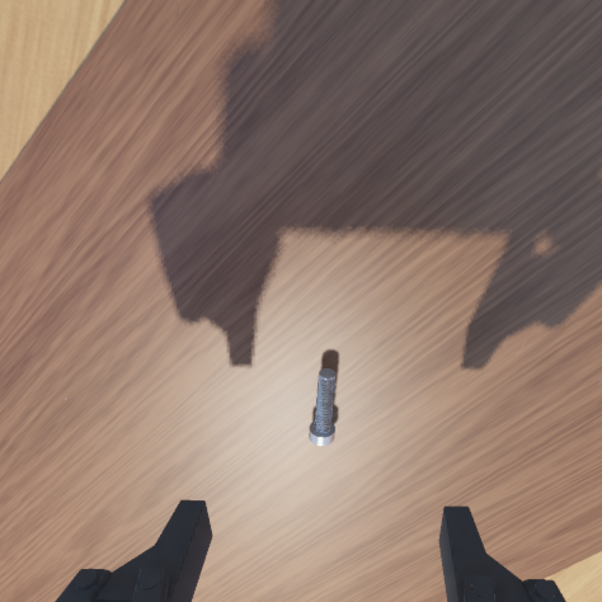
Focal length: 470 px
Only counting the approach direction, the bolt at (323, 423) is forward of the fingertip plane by 33 mm.
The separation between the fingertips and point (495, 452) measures 75 mm.
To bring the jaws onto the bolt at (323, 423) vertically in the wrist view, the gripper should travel 8 mm up.
